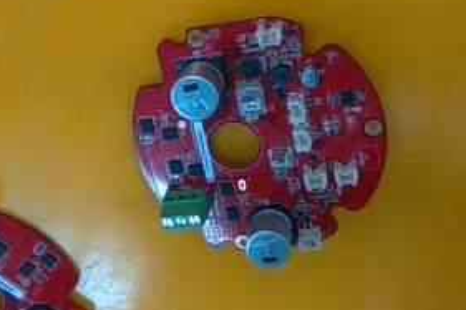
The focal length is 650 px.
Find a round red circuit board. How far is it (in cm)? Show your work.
Position in the image: (320, 133)
Edges: (135, 134), (385, 134)
Size in pixels = 385 − 135 = 250 px
True size ≈ 9.0 cm
Distance = focal length × true size / size in pixels = 650 × 9.0 / 250 = 23.4 cm
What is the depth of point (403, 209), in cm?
25.9
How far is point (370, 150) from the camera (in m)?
0.232
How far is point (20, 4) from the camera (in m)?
0.225
